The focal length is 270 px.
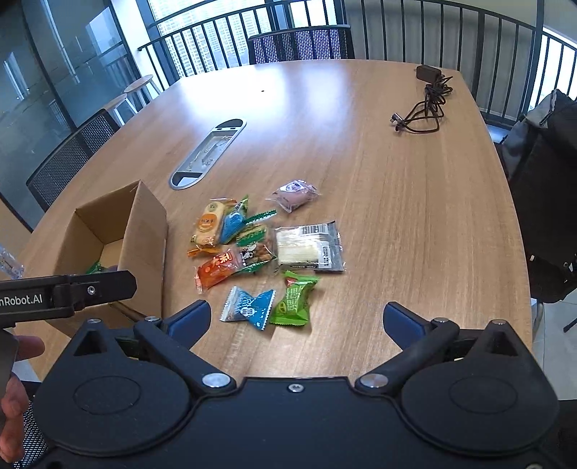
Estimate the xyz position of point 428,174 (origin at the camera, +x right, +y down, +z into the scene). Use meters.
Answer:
(0.213, -0.104, 0.387)

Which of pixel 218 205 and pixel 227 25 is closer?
pixel 218 205

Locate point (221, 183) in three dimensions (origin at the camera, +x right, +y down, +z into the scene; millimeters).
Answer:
(-131, -98, 459)

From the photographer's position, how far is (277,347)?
27.2 centimetres

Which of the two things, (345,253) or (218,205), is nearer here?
(345,253)

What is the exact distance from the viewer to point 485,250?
0.954ft

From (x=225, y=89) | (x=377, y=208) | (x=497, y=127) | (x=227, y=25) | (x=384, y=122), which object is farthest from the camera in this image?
(x=227, y=25)

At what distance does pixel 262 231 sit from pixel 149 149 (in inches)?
20.03

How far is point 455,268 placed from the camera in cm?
28.7

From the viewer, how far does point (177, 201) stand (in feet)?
1.48

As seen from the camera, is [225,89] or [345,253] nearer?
[345,253]

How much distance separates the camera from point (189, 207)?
0.43m

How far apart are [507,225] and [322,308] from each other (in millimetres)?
297

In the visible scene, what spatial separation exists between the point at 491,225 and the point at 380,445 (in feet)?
1.26

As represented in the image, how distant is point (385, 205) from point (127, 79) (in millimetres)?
2686

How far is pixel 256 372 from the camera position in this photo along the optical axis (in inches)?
10.14

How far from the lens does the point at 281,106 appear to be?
23.93 inches

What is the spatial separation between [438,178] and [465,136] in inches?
6.67

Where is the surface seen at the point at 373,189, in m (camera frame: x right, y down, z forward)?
(0.115, -0.075, 0.388)

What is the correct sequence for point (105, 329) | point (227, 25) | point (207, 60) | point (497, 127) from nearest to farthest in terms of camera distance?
1. point (105, 329)
2. point (497, 127)
3. point (227, 25)
4. point (207, 60)

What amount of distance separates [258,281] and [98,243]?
319 millimetres

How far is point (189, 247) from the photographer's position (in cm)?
38.0

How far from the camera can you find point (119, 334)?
0.07 m
